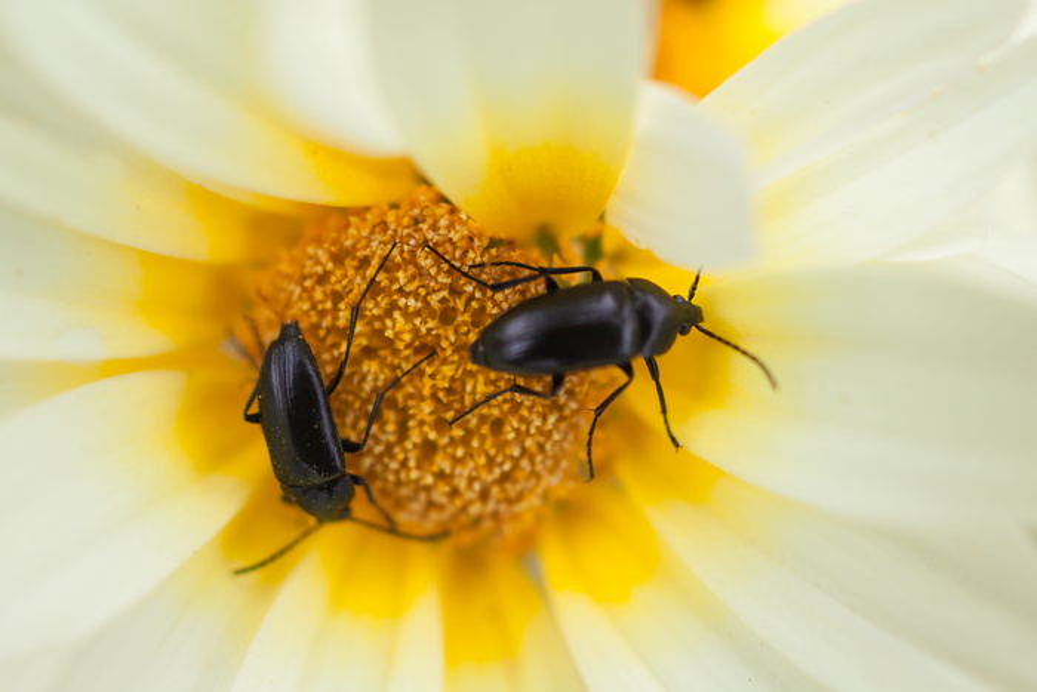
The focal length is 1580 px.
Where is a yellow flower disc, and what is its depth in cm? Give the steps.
Position in the image: (421, 408)
Endpoints: (323, 215), (534, 523)
Size in pixels = sqrt((534 - 323)^2 + (523 - 215)^2) = 373 px
Actual size: about 1.5 cm
Distance = focal length * actual size / size in pixels = 1580 * 1.5 / 373 = 6.4 cm
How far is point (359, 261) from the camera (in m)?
0.063
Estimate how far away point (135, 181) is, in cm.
5.8
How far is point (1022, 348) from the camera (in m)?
0.048
